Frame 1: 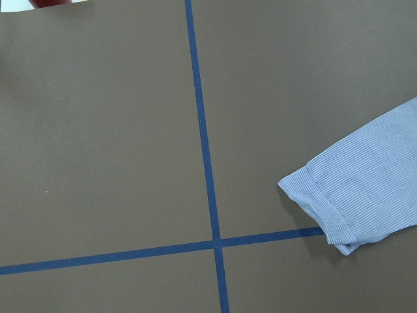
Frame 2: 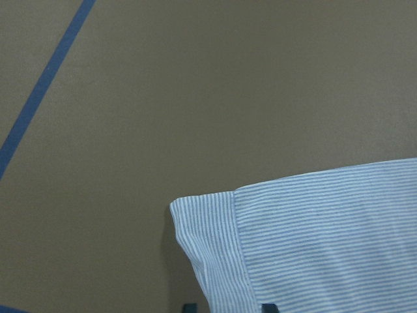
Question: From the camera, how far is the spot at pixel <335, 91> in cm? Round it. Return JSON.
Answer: {"answer_cm": 25}

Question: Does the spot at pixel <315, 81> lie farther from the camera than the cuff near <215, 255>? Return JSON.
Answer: {"answer": true}

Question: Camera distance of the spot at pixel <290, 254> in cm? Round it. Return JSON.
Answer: {"answer_cm": 19}

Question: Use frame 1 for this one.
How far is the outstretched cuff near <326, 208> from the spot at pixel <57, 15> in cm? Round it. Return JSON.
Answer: {"answer_cm": 50}

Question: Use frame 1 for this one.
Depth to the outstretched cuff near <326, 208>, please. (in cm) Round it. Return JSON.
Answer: {"answer_cm": 37}

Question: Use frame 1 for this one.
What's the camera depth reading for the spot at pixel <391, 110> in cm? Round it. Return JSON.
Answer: {"answer_cm": 41}

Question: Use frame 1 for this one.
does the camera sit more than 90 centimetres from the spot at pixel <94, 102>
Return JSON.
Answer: {"answer": false}

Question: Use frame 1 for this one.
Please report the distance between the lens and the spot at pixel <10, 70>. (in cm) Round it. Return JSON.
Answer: {"answer_cm": 46}

